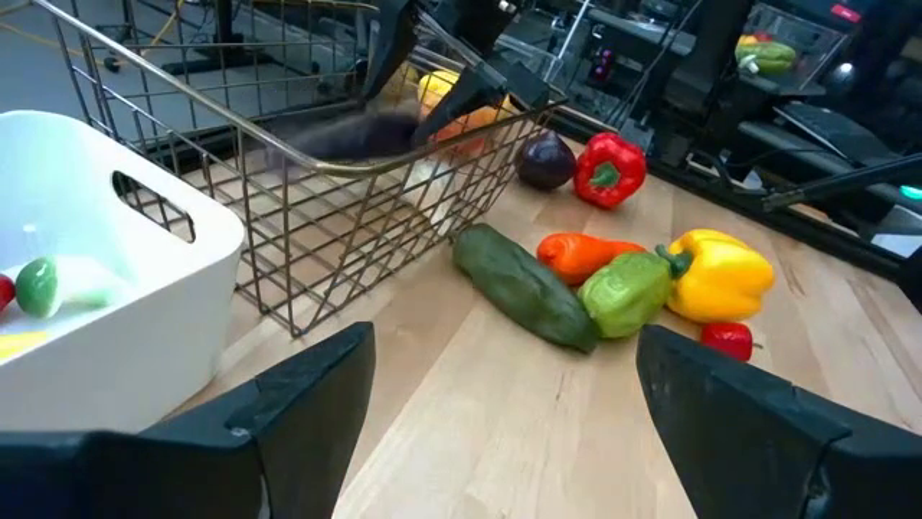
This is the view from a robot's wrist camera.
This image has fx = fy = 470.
### Were both items moved onto the same ray from the camera without changing their distances, which would be the occluded one, the dark eggplant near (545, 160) or the cucumber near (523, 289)?
the dark eggplant

### With pixel columns counted from the left edge, is the red pepper near (610, 175)'s column minus the centre column negative or positive?
positive

### First claim: the red pepper near (610, 175) is nearer the camera than the cucumber. Second claim: the cucumber is nearer the camera than the red pepper near (610, 175). Which is false, the second claim or the first claim?
the first claim

### Swiping the dark eggplant away from the gripper: left or right, from the camera's view?
right

